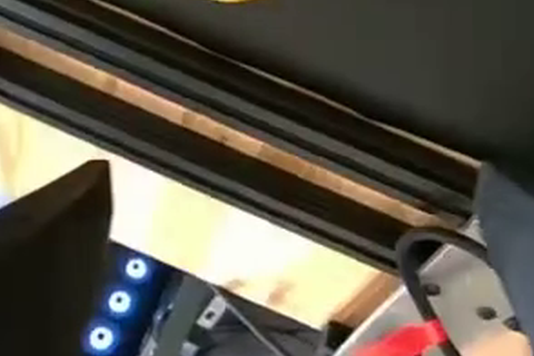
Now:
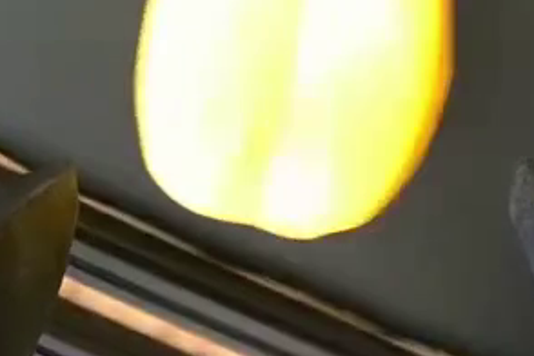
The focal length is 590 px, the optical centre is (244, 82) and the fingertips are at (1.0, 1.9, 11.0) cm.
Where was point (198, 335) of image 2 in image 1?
[215, 119]
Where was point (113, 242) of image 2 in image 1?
[119, 34]
